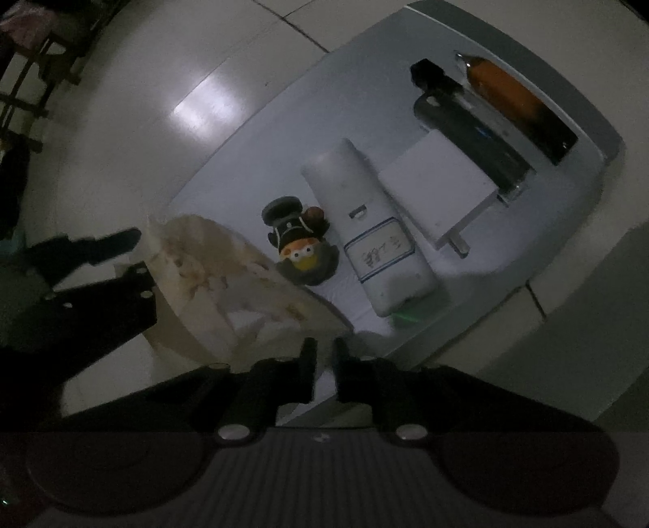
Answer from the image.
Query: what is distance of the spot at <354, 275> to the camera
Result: Depth: 9.6 inches.
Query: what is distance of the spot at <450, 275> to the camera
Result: Depth: 8.6 inches.
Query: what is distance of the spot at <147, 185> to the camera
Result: Depth: 13.7 inches.
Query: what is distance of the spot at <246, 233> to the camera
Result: Depth: 11.1 inches.
